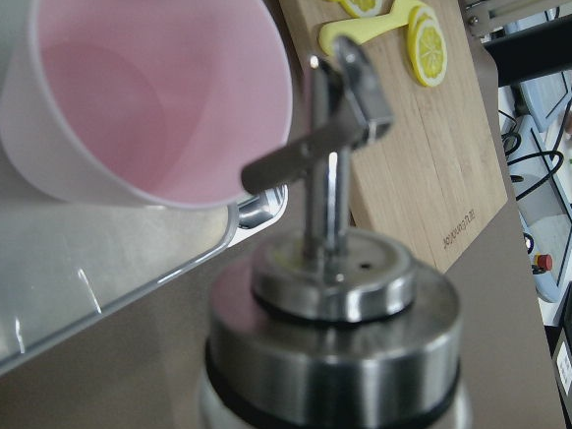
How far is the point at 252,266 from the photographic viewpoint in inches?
5.20

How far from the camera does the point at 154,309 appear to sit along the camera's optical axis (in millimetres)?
239

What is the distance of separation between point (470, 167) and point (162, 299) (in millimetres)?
341

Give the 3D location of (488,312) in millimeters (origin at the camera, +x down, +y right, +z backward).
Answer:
(108, 223, -504)

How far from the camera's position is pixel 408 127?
38.4 cm

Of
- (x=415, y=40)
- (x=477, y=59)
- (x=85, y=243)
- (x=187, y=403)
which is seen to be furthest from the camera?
(x=477, y=59)

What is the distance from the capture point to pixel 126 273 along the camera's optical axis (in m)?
0.19

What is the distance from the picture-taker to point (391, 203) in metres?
0.36

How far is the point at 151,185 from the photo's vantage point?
17.9 cm

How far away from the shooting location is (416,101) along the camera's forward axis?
39.5 centimetres

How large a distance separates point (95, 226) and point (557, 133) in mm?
1026

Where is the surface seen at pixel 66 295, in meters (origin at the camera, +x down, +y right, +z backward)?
(0.032, -0.086, -0.175)

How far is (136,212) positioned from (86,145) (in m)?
0.03

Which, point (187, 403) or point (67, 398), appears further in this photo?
point (187, 403)

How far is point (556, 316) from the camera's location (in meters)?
0.92

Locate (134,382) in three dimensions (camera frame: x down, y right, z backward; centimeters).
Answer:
(8.5, -7.7, -22.9)

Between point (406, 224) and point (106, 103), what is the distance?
10.38 inches

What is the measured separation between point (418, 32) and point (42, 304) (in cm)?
34.5

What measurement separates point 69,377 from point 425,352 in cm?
17.2

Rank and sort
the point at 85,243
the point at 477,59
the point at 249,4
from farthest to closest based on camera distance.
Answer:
the point at 477,59 > the point at 85,243 > the point at 249,4

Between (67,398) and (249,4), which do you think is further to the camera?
(67,398)

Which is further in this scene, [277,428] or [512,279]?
[512,279]

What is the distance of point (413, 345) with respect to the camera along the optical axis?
107 mm
